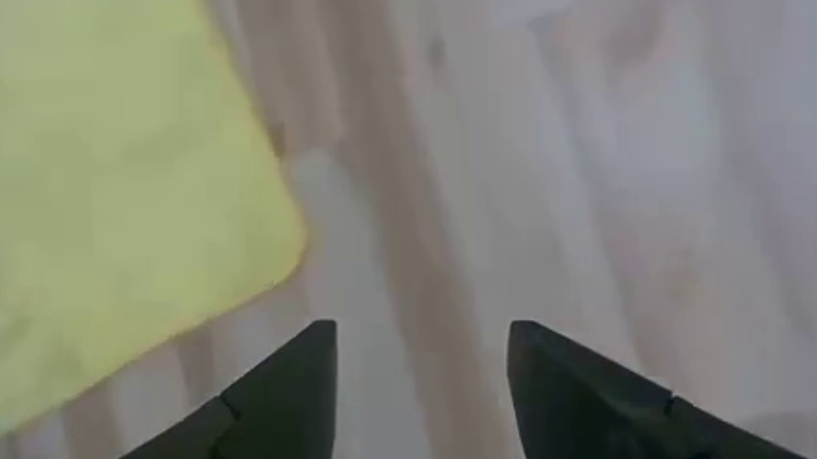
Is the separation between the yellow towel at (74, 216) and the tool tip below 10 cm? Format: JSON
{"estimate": false}

